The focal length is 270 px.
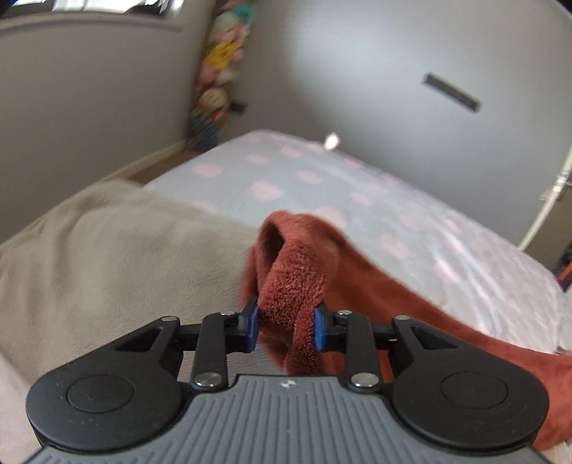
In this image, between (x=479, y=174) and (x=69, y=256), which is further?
(x=479, y=174)

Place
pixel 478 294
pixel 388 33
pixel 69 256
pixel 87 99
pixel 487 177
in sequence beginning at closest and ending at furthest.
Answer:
1. pixel 69 256
2. pixel 478 294
3. pixel 87 99
4. pixel 388 33
5. pixel 487 177

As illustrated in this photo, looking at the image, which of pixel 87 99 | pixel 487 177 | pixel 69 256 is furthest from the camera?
pixel 487 177

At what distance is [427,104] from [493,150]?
0.582 m

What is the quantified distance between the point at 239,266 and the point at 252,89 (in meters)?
1.744

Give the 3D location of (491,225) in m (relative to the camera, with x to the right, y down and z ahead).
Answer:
(1.515, -0.105, 1.571)

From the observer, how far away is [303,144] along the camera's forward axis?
38.03 inches

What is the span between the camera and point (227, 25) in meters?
1.219

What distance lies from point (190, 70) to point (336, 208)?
1470 mm

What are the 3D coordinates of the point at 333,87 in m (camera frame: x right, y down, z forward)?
(0.291, -0.986, 1.525)

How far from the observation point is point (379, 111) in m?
1.527

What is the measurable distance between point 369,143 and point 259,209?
4.625 ft

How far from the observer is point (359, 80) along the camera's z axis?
4.770 ft

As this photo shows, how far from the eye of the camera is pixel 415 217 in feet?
2.425

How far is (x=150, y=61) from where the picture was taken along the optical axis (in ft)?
3.398

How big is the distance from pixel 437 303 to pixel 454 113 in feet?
5.124

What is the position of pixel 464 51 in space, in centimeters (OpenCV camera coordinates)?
(115.5, -123.9, 113.0)

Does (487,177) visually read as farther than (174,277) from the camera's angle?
Yes

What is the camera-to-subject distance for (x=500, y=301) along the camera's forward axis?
1.760ft

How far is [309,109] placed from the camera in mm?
1639

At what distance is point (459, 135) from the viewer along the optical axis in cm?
143.1

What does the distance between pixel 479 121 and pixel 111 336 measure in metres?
2.047

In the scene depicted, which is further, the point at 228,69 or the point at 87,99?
the point at 228,69
